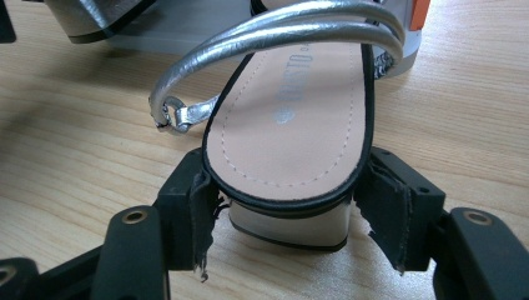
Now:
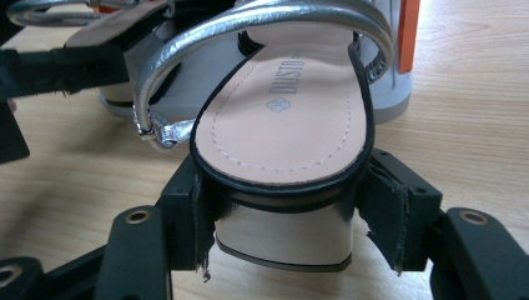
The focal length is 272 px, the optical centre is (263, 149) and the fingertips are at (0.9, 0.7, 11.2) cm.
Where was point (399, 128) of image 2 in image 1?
[401, 84]
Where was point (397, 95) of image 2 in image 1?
[404, 50]
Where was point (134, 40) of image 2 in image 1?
out of view
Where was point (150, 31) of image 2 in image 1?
out of view
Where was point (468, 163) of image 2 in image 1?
[464, 121]
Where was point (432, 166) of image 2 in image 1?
[428, 122]
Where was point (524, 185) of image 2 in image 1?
[515, 146]
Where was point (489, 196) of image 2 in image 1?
[479, 153]
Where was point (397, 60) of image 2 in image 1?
[409, 18]
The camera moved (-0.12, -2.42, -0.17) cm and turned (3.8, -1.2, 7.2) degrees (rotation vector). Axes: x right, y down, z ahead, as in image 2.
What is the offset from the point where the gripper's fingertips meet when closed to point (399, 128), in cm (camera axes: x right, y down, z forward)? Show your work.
Same point in image 1: (401, 84)
Lens distortion: small
Corrected for the turn = (401, 84) rotated by (-3.8, 1.2, -7.2) degrees = (398, 85)
Shift in y = 85 - 128 = -43 px
Pixels from centre = 85 - 149 = -64 px
Depth = (focal length × move down - pixels from centre × move ahead) / shift = (272 × (-2.42) - (-64) × (-0.17)) / (-43) = (-658.24 - 10.88) / (-43) = -669.12 / (-43) = 15.6 cm
Right of the camera = (x - centre x) × depth / focal length = (399 - 263) × 15.6 / 272 = 7.8 cm
Down from the camera = (y - centre y) × depth / focal length = (128 - 149) × 15.6 / 272 = -1.2 cm
Offset = (right, down, depth) - fingertips = (7.8, -1.2, 15.6) - (0.9, 0.7, 11.2) = (6.9, -1.9, 4.4) cm
Between the fingers? no
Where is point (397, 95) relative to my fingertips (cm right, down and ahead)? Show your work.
Same point in image 1: (404, 50)
Lens distortion: small
Corrected for the turn = (404, 50) rotated by (-3.8, 1.2, -7.2) degrees = (396, 52)
Shift in y = 52 - 95 = -43 px
Pixels from centre = 52 - 149 = -97 px
Depth = (focal length × move down - pixels from centre × move ahead) / shift = (272 × (-2.42) - (-97) × (-0.17)) / (-43) = (-658.24 - 16.49) / (-43) = -674.73 / (-43) = 15.7 cm
Right of the camera = (x - centre x) × depth / focal length = (397 - 263) × 15.7 / 272 = 7.7 cm
Down from the camera = (y - centre y) × depth / focal length = (95 - 149) × 15.7 / 272 = -3.1 cm
Offset = (right, down, depth) - fingertips = (7.7, -3.1, 15.7) - (0.9, 0.7, 11.2) = (6.8, -3.8, 4.5) cm
Between the fingers? no
